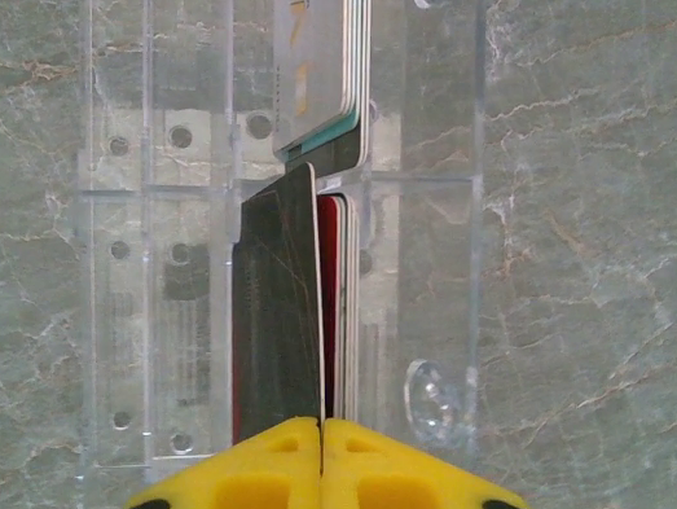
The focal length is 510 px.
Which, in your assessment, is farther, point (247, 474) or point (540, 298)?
point (540, 298)

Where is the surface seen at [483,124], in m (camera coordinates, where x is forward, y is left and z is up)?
(0.199, -0.057, 0.051)

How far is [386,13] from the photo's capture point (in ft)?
0.63

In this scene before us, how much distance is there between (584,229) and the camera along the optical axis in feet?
0.68

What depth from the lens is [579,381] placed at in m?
0.21

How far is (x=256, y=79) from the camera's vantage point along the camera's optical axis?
0.18 meters

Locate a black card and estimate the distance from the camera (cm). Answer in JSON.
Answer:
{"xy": [280, 298], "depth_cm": 11.4}

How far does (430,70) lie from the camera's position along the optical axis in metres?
0.20

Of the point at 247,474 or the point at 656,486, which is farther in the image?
the point at 656,486

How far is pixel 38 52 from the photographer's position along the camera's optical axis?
172 millimetres

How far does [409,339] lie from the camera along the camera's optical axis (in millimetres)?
199

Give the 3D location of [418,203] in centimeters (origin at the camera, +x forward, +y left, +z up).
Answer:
(19.7, -3.1, 2.0)

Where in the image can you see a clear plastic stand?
(152, 143)

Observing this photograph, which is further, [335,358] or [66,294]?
[66,294]

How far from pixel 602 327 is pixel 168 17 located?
20.8cm

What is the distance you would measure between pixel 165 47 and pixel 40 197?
2.72 inches

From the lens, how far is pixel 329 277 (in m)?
0.10

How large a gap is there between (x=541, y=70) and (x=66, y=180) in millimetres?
185

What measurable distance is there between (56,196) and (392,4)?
14.2 cm
